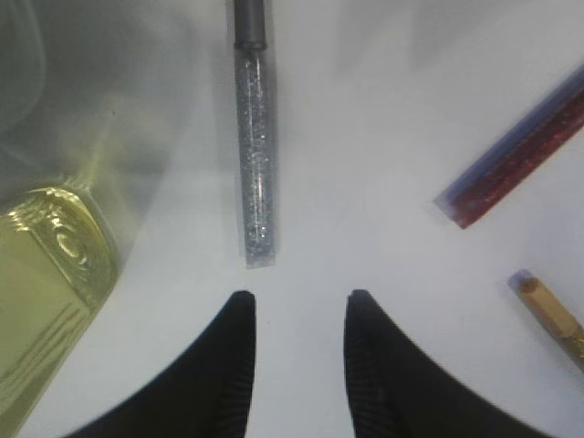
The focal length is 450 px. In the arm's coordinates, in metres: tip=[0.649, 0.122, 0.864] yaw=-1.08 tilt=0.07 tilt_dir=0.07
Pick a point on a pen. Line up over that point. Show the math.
Pen: pixel (254, 164)
Going straight down, the gripper lands at: (292, 212)
Offset right in the picture ≈ -0.017 m
Offset up in the picture ≈ 0.023 m
Picture right, in the arm's axes = (cos(yaw), sin(yaw)) = (cos(-1.08), sin(-1.08)) = (0.471, -0.882)
Picture up, in the arm's axes = (-sin(yaw), cos(yaw)) = (0.882, 0.471)
Move = offset right × picture right + offset up × picture up = -0.017 × (0.471, -0.882) + 0.023 × (0.882, 0.471) = (0.012, 0.026) m
Goal = tip + move = (0.649, 0.122) + (0.012, 0.026) = (0.661, 0.148) m
Length of the move = √(0.012² + 0.026²) = 0.029 m
Lined up before the move (within 0.02 m)? 0.029 ≥ 0.02, so no
